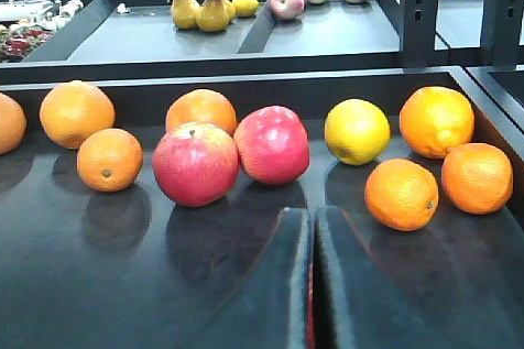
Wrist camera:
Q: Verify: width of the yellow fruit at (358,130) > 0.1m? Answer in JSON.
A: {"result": false}
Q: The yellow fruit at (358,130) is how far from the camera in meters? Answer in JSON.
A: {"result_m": 0.666}
